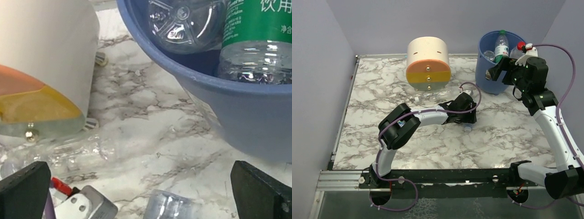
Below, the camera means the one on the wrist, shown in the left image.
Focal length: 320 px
- Does the spot at pixel <284, 31> sit beyond the 50 cm mark from the camera? Yes or no?
- no
- Give me the range from the camera to the spot at pixel <118, 165>.
- 49.7 cm or so.
- how far apart the spot at pixel <258, 166> and the bin @ <281, 111>
- Looks like 24.7 cm.
